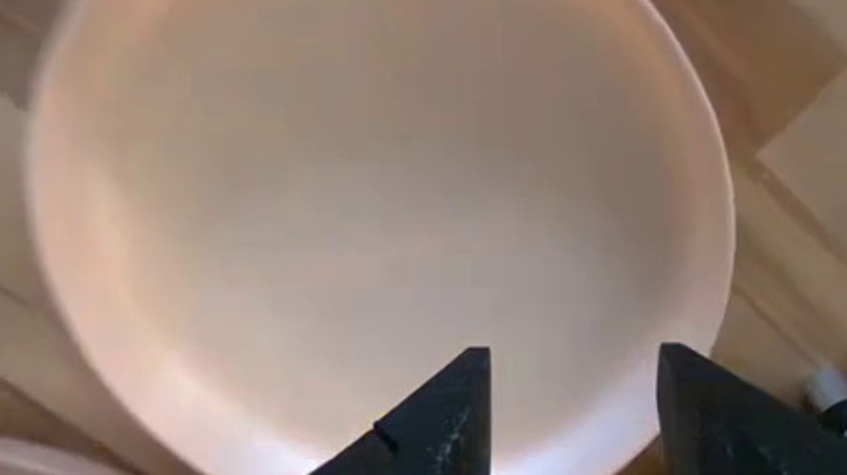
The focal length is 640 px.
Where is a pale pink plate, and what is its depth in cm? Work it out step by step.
Position in the image: (378, 206)
Opposite edges: (30, 220), (734, 220)
Size in pixels = 734 − 30 = 704 px
Real size ≈ 20.9 cm
Distance = focal length × real size / size in pixels = 640 × 20.9 / 704 = 19.0 cm
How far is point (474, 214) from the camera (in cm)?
18.5
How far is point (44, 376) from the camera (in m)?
0.212
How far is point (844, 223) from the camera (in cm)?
18.2
